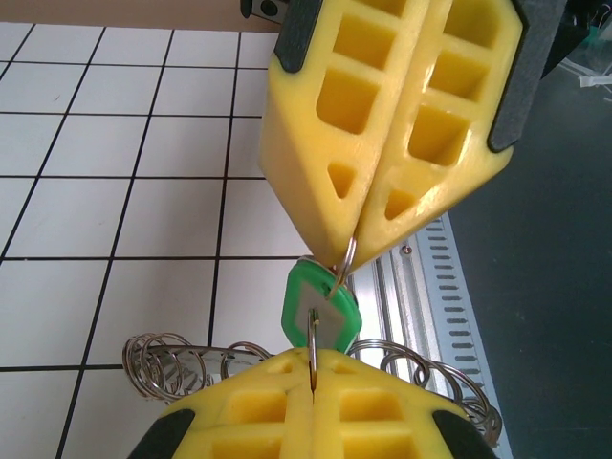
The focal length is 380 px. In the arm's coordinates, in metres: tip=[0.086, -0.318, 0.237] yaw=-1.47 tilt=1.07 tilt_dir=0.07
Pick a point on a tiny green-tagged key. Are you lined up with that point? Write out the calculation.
Tiny green-tagged key: at (311, 281)
Spot straight below the gripper: (288, 450)
Gap right in the picture ≈ 0.000 m
Gap up in the picture ≈ 0.021 m
Picture right, in the arm's axes = (cos(yaw), sin(yaw)) = (cos(-1.47), sin(-1.47)) = (0.101, -0.995)
Picture up, in the arm's axes = (-sin(yaw), cos(yaw)) = (0.995, 0.101)
Move = gap right × picture right + gap up × picture up = 0.000 × (0.101, -0.995) + 0.021 × (0.995, 0.101) = (0.021, 0.002) m
Target = tip + move = (0.086, -0.318) + (0.021, 0.002) = (0.107, -0.316) m
Length of the move = √(0.021² + 0.002²) = 0.021 m
Lined up (within 0.02 m)? 0.021 ≥ 0.02, so no
